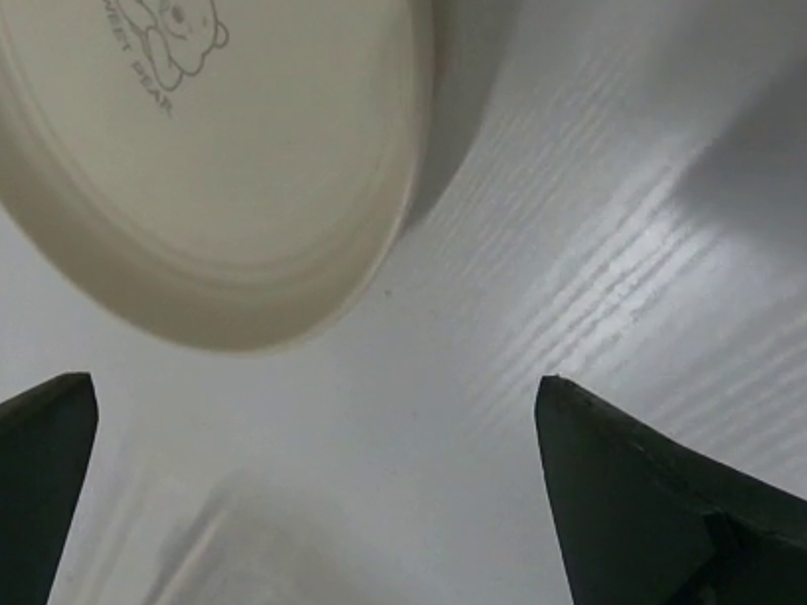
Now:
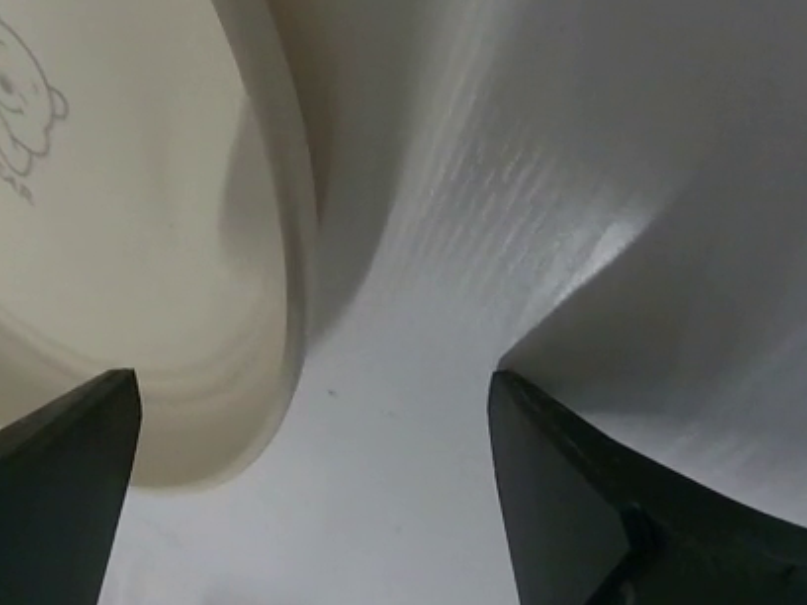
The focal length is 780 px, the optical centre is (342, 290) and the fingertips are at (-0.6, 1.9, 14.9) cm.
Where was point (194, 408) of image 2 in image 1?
[265, 296]
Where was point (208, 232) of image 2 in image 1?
[325, 149]
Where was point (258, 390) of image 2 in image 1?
[338, 276]
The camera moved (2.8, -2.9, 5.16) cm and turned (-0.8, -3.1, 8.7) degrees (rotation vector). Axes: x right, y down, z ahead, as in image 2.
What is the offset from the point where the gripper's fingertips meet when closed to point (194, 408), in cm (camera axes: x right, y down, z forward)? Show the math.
Same point in image 1: (265, 296)
Lens distortion: small
With the camera's turn undone = (265, 296) rotated by (0.8, 3.1, -8.7) degrees = (308, 293)
Disparity in y = 293 - 408 = -115 px
Pixels from centre = 293 - 290 = 3 px
Depth = (focal length * move down - pixels from centre * move ahead) / disparity = (780 * (-2.9) - 3 * 5.16) / (-115) = (-2262 - 15.48) / (-115) = -2277.48 / (-115) = 19.8 cm
Right of the camera = (x - centre x) * depth / focal length = (194 - 342) * 19.8 / 780 = -3.8 cm
Down from the camera = (y - centre y) * depth / focal length = (408 - 290) * 19.8 / 780 = 3.0 cm
From the fingertips = (right, down, depth) - fingertips = (-3.8, 3.0, 19.8) - (-0.6, 1.9, 14.9) = (-3.2, 1.1, 4.9) cm
Between the fingers? no
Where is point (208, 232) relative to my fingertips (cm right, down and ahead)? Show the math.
Same point in image 1: (325, 149)
Lens distortion: small
With the camera's turn undone = (325, 149) rotated by (0.8, 3.1, -8.7) degrees = (345, 139)
Disparity in x = 345 - 208 = 137 px
Pixels from centre = 345 - 342 = 3 px
Depth = (focal length * move right - pixels from centre * move ahead) / disparity = (780 * 2.8 - 3 * 5.16) / 137 = (2184 - 15.48) / 137 = 2168.52 / 137 = 15.8 cm
Right of the camera = (x - centre x) * depth / focal length = (208 - 342) * 15.8 / 780 = -2.7 cm
Down from the camera = (y - centre y) * depth / focal length = (232 - 290) * 15.8 / 780 = -1.2 cm
From the fingertips = (right, down, depth) - fingertips = (-2.7, -1.2, 15.8) - (-0.6, 1.9, 14.9) = (-2.1, -3.1, 0.9) cm
Between the fingers? no
